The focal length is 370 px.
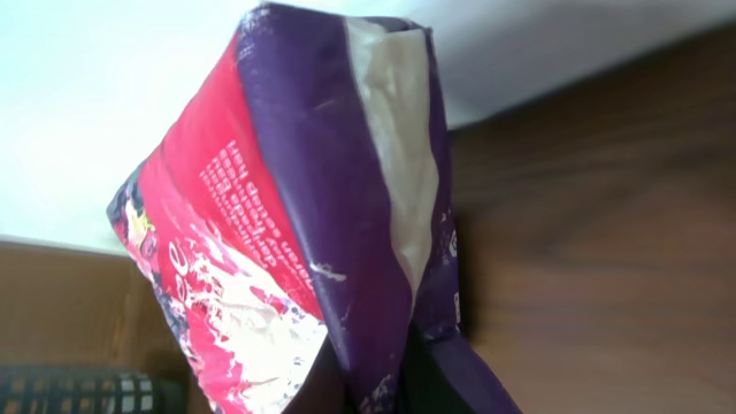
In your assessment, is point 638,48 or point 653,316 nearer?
point 653,316

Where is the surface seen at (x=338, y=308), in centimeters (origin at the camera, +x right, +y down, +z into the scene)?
(-0.5, 1.8, 6.6)

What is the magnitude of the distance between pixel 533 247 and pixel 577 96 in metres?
0.102

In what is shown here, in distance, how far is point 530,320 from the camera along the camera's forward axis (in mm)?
226

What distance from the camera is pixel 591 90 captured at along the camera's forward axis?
0.766 feet

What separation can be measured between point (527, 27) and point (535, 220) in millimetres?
116

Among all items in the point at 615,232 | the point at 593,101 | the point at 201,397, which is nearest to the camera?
the point at 615,232

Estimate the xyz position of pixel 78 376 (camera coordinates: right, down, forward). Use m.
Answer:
(-0.367, 0.220, 0.474)

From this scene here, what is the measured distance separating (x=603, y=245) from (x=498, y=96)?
0.121 m

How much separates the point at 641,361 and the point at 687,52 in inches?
6.59

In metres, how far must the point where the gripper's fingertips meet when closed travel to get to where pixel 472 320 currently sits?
0.179

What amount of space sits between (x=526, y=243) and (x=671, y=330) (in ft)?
0.273

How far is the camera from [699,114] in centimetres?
19.2

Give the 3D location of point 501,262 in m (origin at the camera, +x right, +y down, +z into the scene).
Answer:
(0.091, 0.038, 0.247)

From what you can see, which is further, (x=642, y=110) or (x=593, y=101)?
(x=593, y=101)

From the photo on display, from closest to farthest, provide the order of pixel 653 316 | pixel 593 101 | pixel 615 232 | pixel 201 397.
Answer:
pixel 653 316
pixel 615 232
pixel 593 101
pixel 201 397

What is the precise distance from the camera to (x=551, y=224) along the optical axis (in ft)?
0.758

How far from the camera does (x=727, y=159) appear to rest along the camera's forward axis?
0.180 m

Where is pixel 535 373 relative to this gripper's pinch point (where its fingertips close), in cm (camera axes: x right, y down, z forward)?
(10.0, 6.4, 12.3)

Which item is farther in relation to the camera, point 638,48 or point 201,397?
point 201,397

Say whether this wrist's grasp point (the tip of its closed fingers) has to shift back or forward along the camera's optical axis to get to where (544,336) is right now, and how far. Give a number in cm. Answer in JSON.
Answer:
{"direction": "forward", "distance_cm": 12.4}

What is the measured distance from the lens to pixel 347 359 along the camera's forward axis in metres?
0.065

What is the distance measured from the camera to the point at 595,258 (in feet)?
0.689

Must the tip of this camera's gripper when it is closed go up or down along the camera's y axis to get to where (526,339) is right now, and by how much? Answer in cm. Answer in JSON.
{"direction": "down", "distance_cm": 4.7}

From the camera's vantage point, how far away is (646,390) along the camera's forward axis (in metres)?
0.181

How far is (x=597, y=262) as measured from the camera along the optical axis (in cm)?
20.9

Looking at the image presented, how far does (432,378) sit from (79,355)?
32.33 inches
